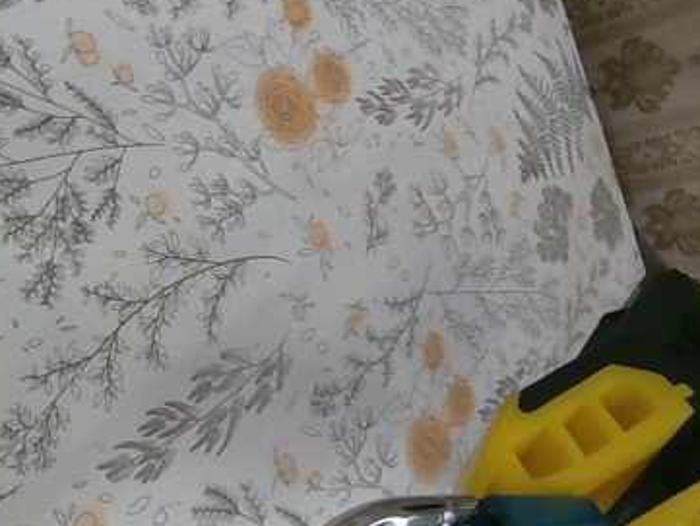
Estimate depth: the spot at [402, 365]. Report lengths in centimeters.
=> 42.0
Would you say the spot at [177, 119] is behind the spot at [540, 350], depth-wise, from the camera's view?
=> No
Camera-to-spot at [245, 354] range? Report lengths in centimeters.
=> 34.3
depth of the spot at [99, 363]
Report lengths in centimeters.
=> 29.2
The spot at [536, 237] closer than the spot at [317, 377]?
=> No
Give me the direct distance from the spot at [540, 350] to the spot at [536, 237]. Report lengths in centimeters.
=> 8.1
